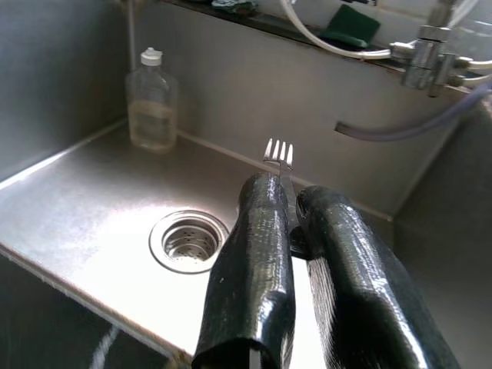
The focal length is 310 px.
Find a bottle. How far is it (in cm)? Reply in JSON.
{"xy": [151, 88], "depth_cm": 47.8}
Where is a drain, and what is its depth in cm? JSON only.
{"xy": [187, 238], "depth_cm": 43.6}
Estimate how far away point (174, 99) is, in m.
0.498
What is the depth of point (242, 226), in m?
0.068
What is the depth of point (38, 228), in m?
0.383
